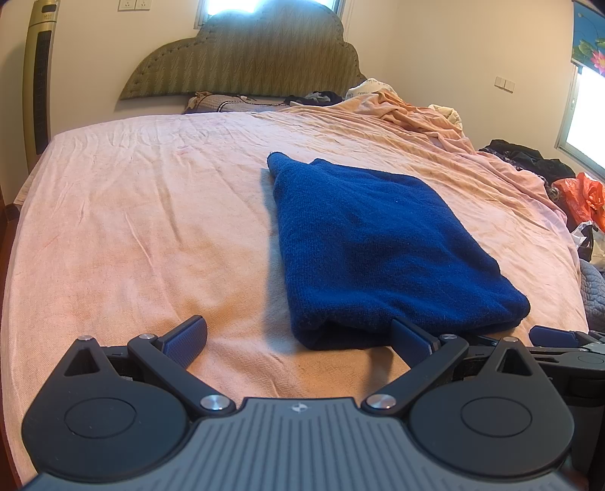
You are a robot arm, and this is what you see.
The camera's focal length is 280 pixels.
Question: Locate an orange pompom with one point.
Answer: Not visible.

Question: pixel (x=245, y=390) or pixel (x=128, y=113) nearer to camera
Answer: pixel (x=245, y=390)

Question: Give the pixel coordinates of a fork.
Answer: Can't see any fork.

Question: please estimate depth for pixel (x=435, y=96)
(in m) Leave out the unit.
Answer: 1.974

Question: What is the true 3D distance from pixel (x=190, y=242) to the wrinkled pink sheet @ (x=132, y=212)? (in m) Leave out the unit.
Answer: 0.073

